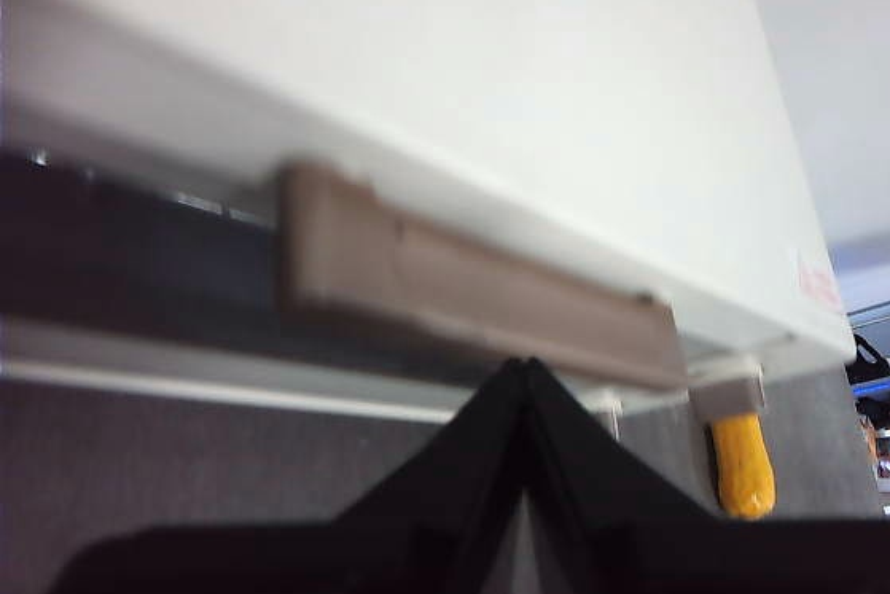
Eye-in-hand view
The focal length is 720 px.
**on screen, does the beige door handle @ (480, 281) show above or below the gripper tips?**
The beige door handle @ (480, 281) appears above the gripper tips in the photo.

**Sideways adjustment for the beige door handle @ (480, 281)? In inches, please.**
0.4 in to the left.

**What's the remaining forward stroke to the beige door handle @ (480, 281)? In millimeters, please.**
43 mm from the fingertips.

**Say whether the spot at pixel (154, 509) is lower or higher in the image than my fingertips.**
The spot at pixel (154, 509) is lower in the image.

